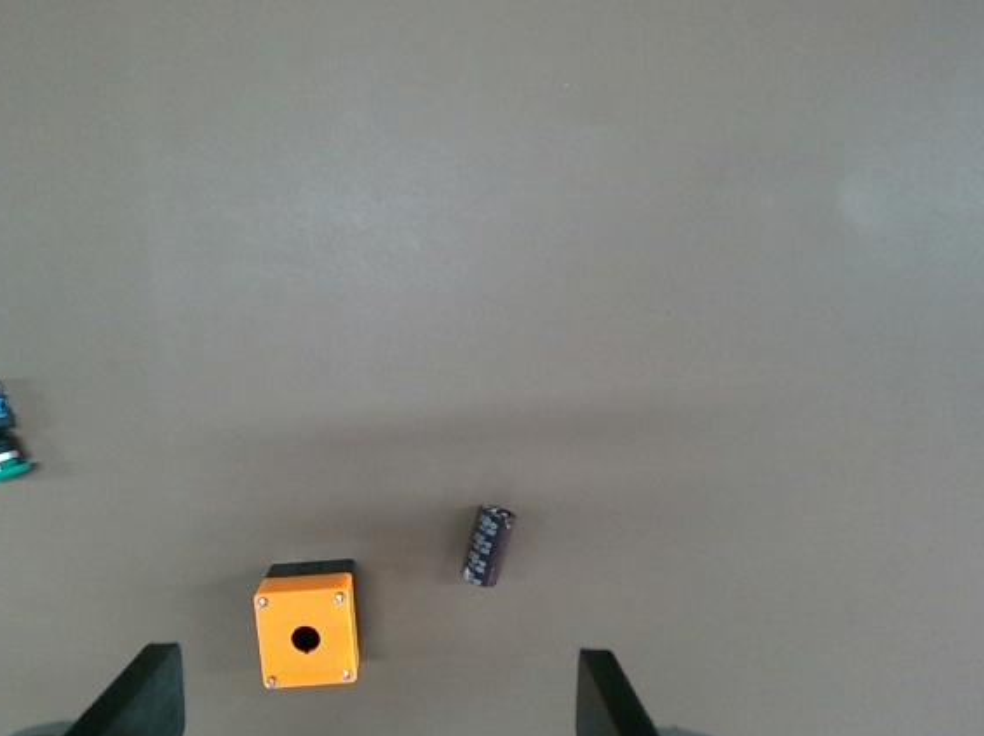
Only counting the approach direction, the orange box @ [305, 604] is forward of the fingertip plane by 0.334 m.
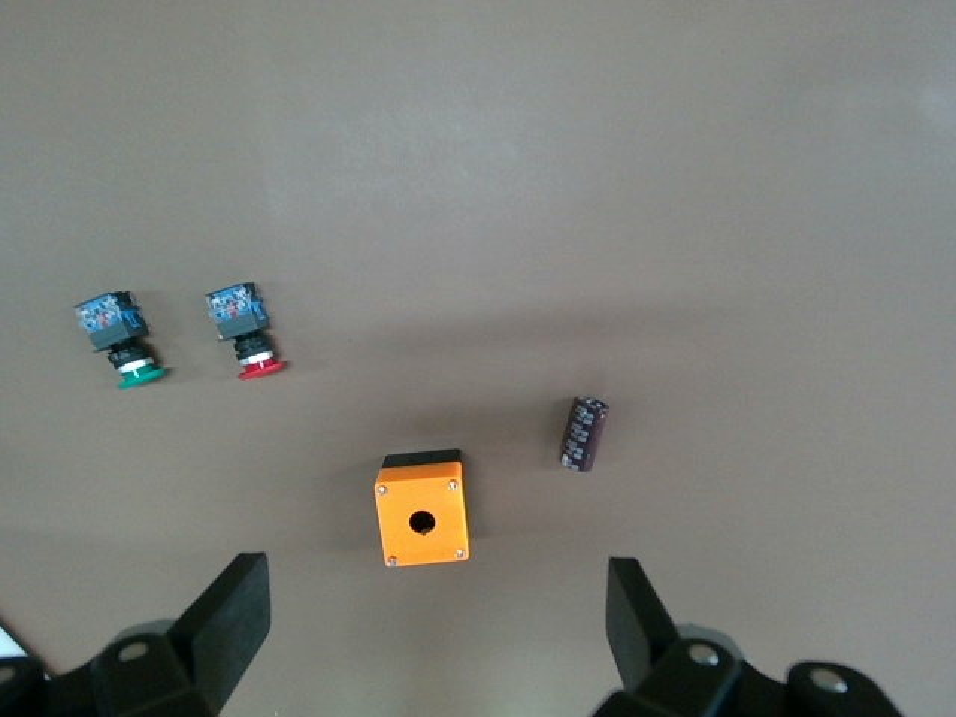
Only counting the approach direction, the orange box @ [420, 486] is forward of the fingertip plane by 0.308 m.
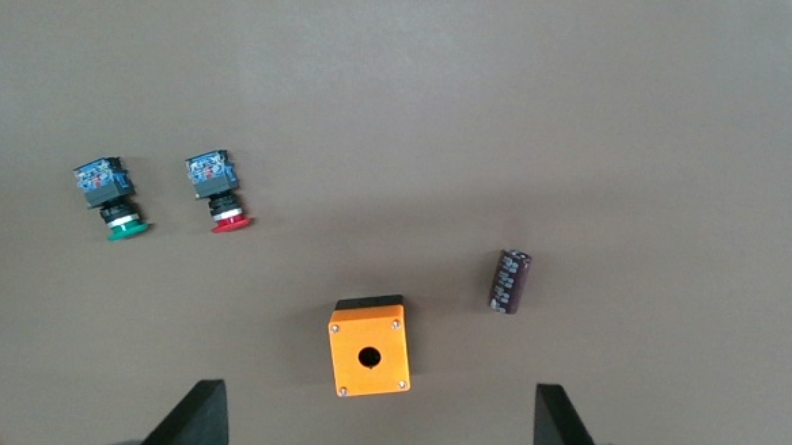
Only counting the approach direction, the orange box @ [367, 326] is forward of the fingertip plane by 0.330 m.
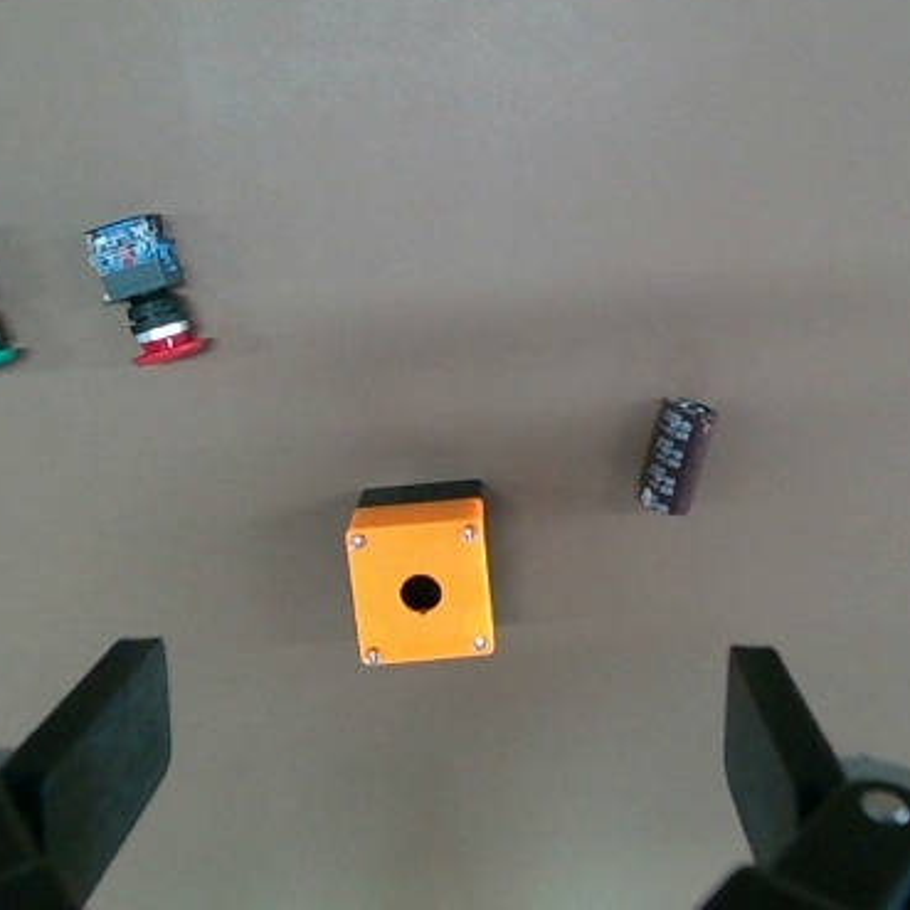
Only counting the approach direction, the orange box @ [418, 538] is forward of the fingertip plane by 0.328 m.
